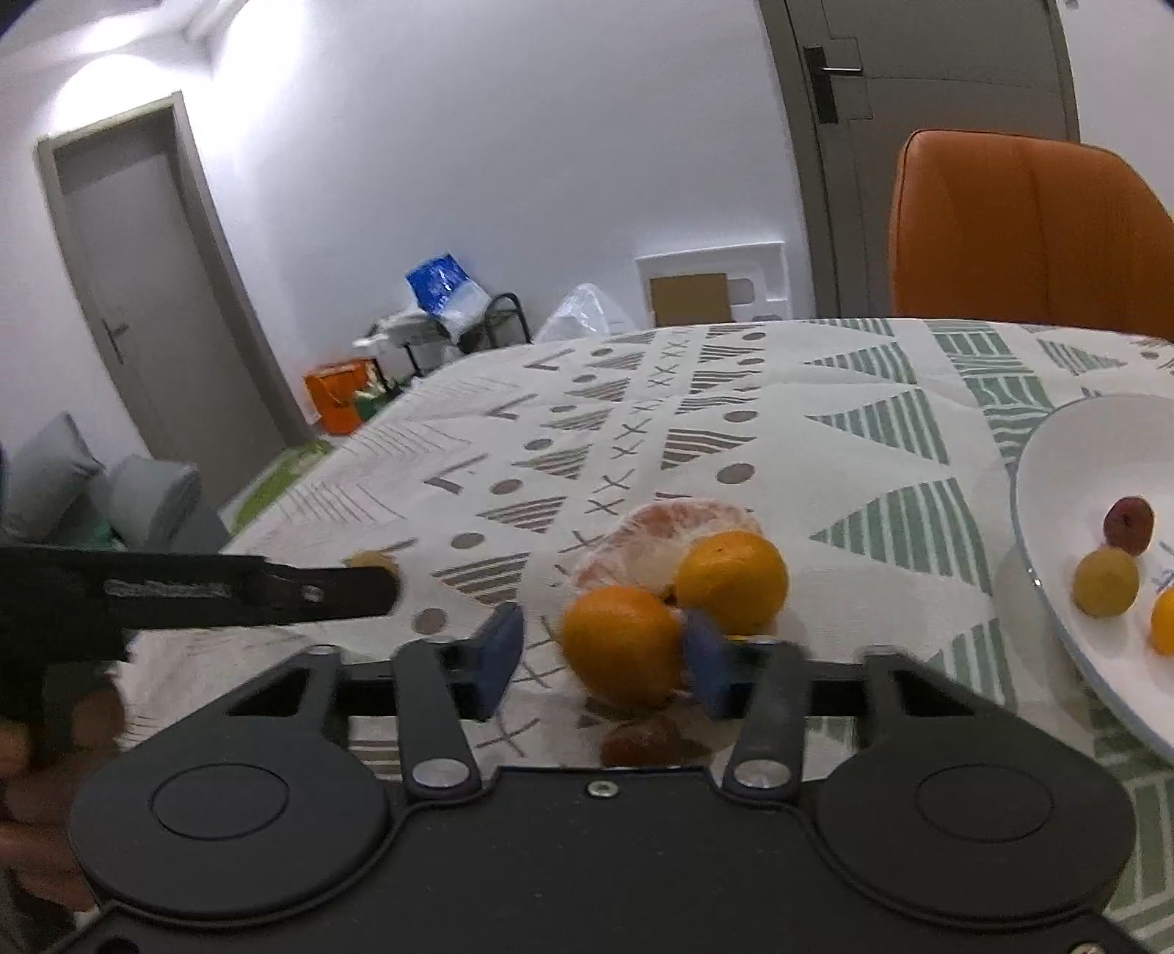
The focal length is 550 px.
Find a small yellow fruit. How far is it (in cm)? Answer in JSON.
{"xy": [731, 574], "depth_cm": 17.4}
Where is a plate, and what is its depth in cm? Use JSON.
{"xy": [1057, 488], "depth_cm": 16.2}
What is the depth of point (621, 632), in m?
0.16
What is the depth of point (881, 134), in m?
1.11
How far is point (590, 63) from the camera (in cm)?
127.1
